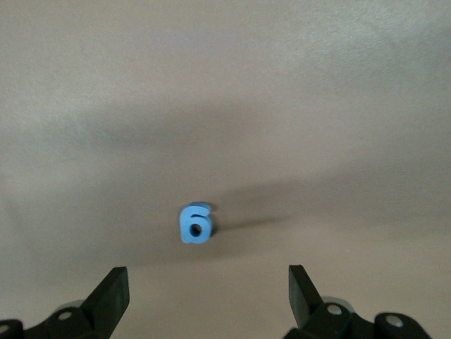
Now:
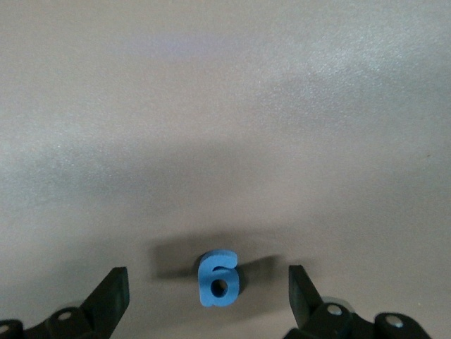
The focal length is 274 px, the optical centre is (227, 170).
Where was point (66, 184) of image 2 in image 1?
[82, 147]
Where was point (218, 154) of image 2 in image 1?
[196, 129]
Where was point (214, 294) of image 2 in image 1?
[192, 234]
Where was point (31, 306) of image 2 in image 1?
[59, 236]
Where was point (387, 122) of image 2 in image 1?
[330, 110]
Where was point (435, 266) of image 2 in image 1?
[362, 223]
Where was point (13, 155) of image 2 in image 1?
[42, 124]
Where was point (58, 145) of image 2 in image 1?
[75, 117]
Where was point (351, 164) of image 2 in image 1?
[300, 142]
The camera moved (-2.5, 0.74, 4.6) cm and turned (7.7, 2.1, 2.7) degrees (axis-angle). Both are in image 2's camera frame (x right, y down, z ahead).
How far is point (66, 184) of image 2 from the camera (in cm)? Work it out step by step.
Same point in image 1: (82, 147)
Lens distortion: small
Without the rotation = (82, 147) rotated by (-7.7, -2.1, -2.7) degrees = (69, 191)
Disparity in y = 191 - 184 = 7 px, too small to triangulate
Depth by eye ≈ 16.0 cm
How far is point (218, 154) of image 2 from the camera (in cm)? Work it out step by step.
Same point in image 1: (196, 129)
Lens distortion: small
Without the rotation = (196, 129) rotated by (-7.7, -2.1, -2.7) degrees = (185, 168)
Disparity in x = 185 - 218 = -33 px
Pixels from centre = 185 - 227 = -42 px
Depth = (focal length × move right - pixels from centre × move ahead) / disparity = (274 × (-2.5) - (-42) × 4.6) / (-33) = (-685 - (-193.2)) / (-33) = -491.8 / (-33) = 14.9 cm
